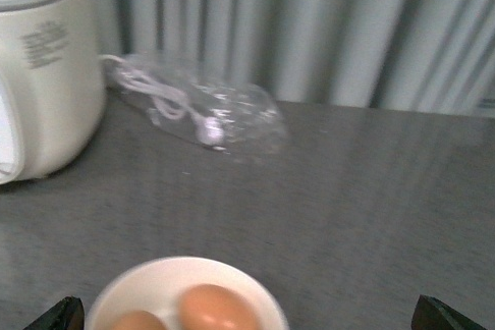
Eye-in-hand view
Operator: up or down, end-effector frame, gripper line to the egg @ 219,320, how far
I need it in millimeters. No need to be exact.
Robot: 112 down
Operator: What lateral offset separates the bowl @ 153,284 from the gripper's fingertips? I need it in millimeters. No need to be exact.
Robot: 45 left
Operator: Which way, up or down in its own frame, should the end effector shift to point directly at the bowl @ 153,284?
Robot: down
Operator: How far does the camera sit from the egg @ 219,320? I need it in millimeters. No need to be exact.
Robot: 253
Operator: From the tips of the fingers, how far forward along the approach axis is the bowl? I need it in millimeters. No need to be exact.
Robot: 139
